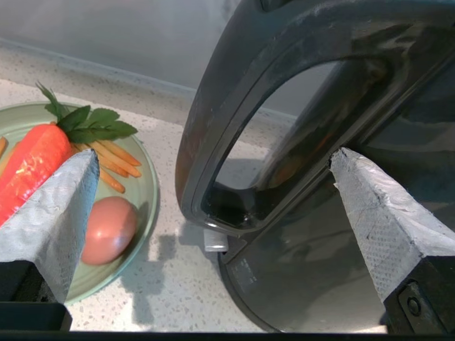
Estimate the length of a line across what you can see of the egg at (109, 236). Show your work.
Actual size ≈ 5.5 cm
Edge pixels: (105, 264), (117, 196)
Size in the image = √((117 − 105)² + (264 − 196)²) = 69 px
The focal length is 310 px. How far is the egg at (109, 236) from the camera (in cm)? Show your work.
Distance = focal length × actual size ÷ size in the image = 310 × 5.5 ÷ 69 = 24.7 cm
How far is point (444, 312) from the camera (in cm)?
6.7
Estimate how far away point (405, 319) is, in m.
0.079
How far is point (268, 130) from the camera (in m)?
0.333
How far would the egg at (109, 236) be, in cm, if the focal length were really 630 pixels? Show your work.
Distance = focal length × actual size ÷ size in the image = 630 × 5.5 ÷ 69 = 50.2 cm
